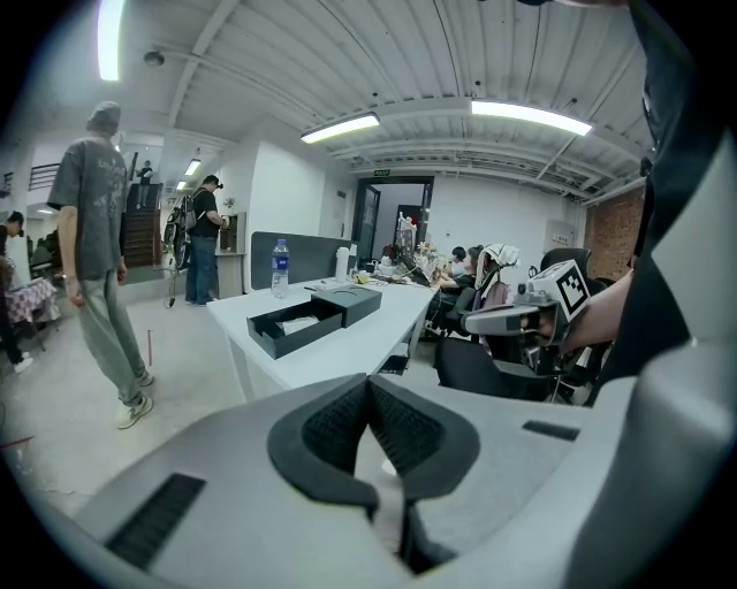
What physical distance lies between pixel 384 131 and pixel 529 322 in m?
3.338

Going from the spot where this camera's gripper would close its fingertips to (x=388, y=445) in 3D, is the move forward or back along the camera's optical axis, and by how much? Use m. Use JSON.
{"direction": "back", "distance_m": 0.028}

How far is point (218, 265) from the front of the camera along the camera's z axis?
6.532 feet

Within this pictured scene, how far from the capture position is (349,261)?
112.2 cm

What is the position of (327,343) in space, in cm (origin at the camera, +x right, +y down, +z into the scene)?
(-9.9, 12.4, 41.1)

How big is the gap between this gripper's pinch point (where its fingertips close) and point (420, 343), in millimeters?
1990

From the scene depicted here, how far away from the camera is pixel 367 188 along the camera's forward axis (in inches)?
156.40

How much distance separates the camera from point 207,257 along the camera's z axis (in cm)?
179.9

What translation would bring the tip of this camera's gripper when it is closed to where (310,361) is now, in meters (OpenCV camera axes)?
(-0.127, 0.090, 0.226)

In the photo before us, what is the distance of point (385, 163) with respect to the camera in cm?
332.3

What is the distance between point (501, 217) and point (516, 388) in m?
3.477

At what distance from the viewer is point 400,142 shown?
227.8cm

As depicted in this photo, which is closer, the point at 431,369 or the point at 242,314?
the point at 242,314

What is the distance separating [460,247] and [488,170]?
5.296 feet

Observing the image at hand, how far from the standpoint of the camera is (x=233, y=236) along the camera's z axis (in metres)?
2.188

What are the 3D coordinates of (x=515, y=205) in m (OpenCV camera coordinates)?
(2.810, -1.676, 2.511)

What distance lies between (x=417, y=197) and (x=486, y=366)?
3.830 metres

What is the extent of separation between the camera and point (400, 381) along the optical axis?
9.6 centimetres

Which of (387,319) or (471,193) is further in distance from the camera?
(471,193)

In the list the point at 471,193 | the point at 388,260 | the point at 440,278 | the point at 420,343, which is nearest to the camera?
the point at 440,278

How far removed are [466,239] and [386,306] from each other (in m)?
3.228

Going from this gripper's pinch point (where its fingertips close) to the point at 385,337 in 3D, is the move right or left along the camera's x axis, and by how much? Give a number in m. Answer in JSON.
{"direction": "right", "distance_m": 0.041}

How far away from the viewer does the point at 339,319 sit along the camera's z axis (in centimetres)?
47.9

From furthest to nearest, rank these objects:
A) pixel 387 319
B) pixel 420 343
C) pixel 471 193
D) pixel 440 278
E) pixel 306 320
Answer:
pixel 471 193, pixel 420 343, pixel 440 278, pixel 387 319, pixel 306 320

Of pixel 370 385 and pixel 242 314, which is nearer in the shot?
pixel 370 385

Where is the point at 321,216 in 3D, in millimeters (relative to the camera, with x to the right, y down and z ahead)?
(-945, -1571, 3343)

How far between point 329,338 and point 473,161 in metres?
3.845
